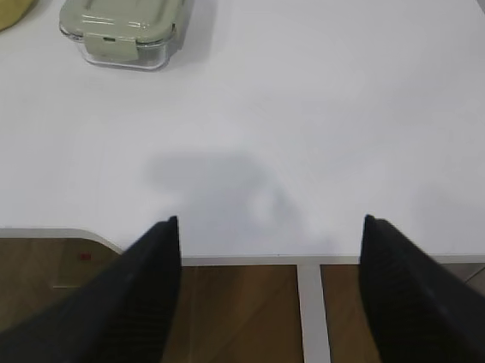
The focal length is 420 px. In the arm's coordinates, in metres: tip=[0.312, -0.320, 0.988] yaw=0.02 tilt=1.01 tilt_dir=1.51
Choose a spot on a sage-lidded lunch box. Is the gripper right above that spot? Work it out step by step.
Sage-lidded lunch box: at (122, 16)
Going straight down, the gripper lands at: (228, 356)
Offset right in the image ≈ -0.108 m
Offset up in the image ≈ 0.274 m
Image right, in the arm's axes = (cos(yaw), sin(yaw)) = (cos(0.02), sin(0.02)) = (1.000, 0.020)
Image up, in the arm's axes = (-sin(yaw), cos(yaw)) = (-0.020, 1.000)
Move = offset right * image right + offset up * image up = -0.108 * (1.000, 0.020) + 0.274 * (-0.020, 1.000) = (-0.113, 0.272) m
New position = tip + move = (0.312, -0.320) + (-0.113, 0.272) = (0.199, -0.048) m
Length of the move = sqrt((-0.113)^2 + 0.272^2) = 0.295 m
Lined up (within 0.02 m)? 0.295 >= 0.02, so no
